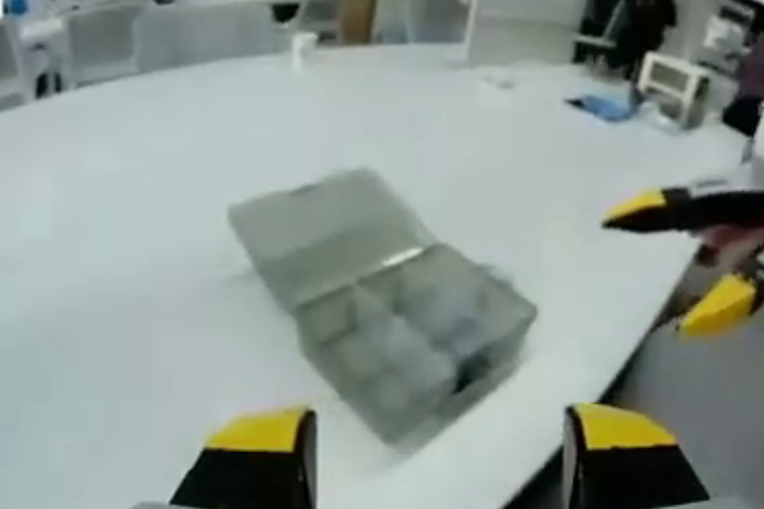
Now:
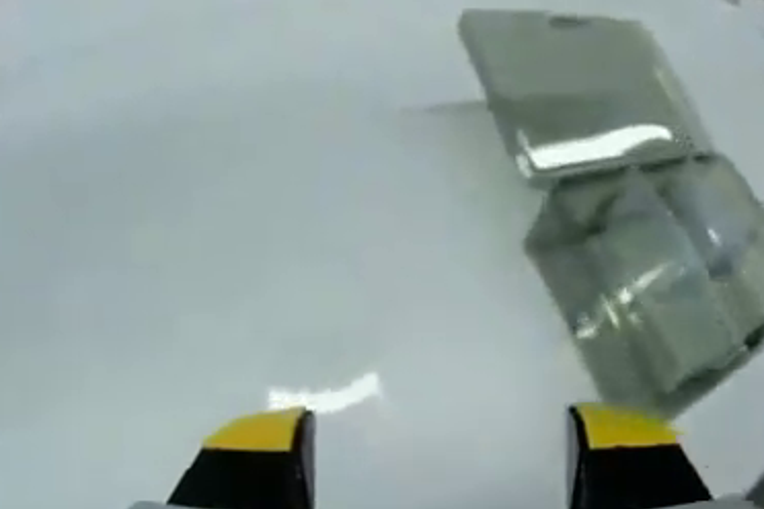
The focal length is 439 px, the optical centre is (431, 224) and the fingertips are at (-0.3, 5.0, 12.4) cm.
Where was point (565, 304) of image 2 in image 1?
[335, 386]
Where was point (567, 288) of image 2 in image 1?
[330, 374]
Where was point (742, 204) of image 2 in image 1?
[466, 275]
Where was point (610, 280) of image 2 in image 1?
[355, 366]
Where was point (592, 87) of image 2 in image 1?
[333, 230]
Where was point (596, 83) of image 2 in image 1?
[336, 226]
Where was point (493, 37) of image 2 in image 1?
[252, 219]
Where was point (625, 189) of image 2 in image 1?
[356, 299]
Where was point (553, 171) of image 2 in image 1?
[303, 301]
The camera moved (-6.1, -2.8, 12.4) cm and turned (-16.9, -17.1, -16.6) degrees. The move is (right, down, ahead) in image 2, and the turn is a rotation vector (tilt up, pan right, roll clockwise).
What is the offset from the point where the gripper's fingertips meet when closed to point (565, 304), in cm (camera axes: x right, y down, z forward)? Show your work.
Match in image 1: (335, 386)
Lens distortion: too large to triangulate
Depth by eye ≈ 20.8 cm
Right of the camera ≈ 6.7 cm
Down from the camera ≈ 4.0 cm
From the fingertips = (right, down, depth) - fingertips = (6.7, 4.0, 20.8) - (-0.3, 5.0, 12.4) = (7.0, -1.0, 8.4) cm
Would the fingertips close on that exact spot? no
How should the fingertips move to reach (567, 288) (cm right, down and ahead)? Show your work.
Match in image 1: (330, 374)
Lens distortion: too large to triangulate
Depth by eye ≈ 20.3 cm
Right of the camera ≈ 6.6 cm
Down from the camera ≈ 3.1 cm
From the fingertips = (right, down, depth) - fingertips = (6.6, 3.1, 20.3) - (-0.3, 5.0, 12.4) = (6.9, -1.9, 7.9) cm
Would the fingertips close on that exact spot? no
